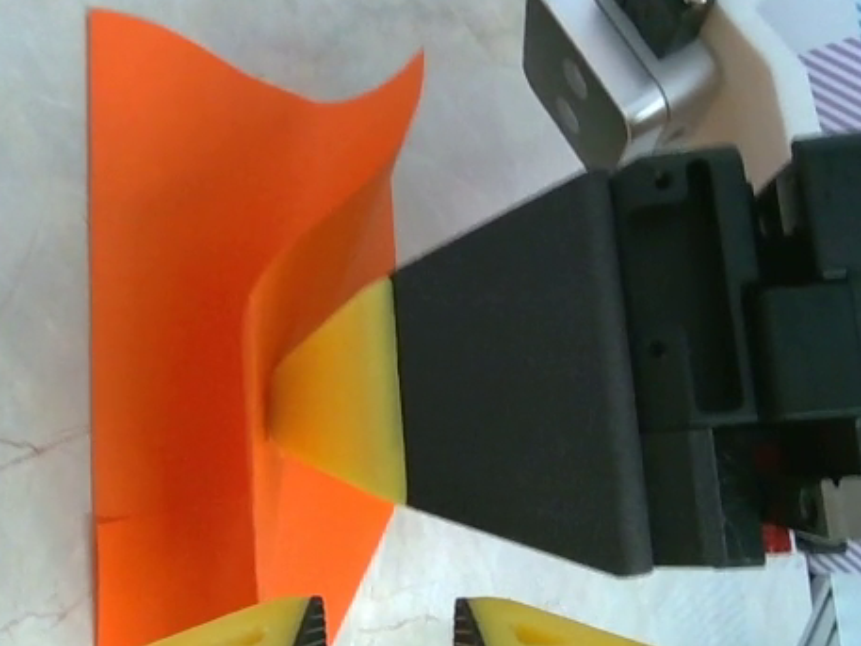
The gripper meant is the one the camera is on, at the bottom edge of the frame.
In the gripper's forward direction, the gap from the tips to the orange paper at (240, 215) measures 9.8 cm.
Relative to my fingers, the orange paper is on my left.
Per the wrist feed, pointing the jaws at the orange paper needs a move up.
